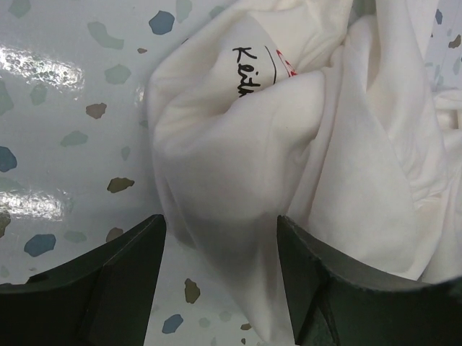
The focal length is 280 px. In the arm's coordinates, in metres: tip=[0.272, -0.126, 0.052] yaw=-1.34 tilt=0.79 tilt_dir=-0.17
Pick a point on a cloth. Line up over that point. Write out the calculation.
Cloth: pixel (307, 118)
Where the gripper would land: (220, 221)
Offset right in the image ≈ 0.045 m
Offset up in the image ≈ 0.055 m
Image right, in the arm's axes = (cos(yaw), sin(yaw)) = (cos(-1.34), sin(-1.34)) = (0.229, -0.973)
Image up, in the arm's axes = (-sin(yaw), cos(yaw)) = (0.973, 0.229)
Move = offset right · image right + offset up · image up = 0.045 · (0.229, -0.973) + 0.055 · (0.973, 0.229) = (0.064, -0.031) m
New position = tip + move = (0.272, -0.126) + (0.064, -0.031) = (0.336, -0.157) m
Length of the move = √(0.064² + (-0.031)²) = 0.071 m
Already lined up (within 0.02 m)? 0.071 ≥ 0.02, so no
